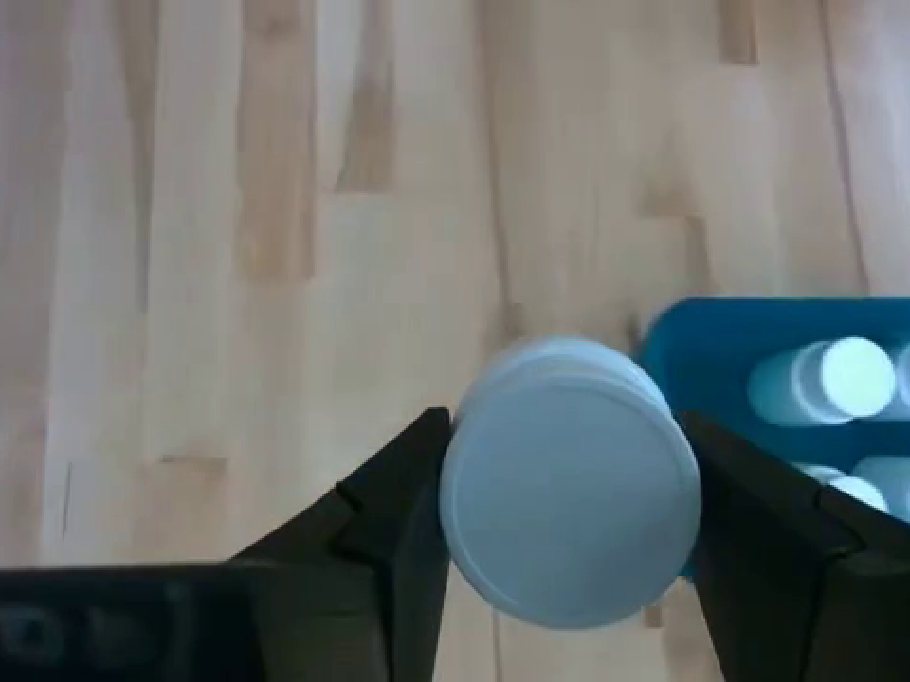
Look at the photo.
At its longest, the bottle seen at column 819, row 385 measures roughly 0.076 m.
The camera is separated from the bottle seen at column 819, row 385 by 0.278 m.
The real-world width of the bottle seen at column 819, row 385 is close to 0.039 m.
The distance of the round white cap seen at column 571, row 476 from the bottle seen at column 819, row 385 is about 0.235 m.
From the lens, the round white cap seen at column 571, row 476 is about 0.082 m away.
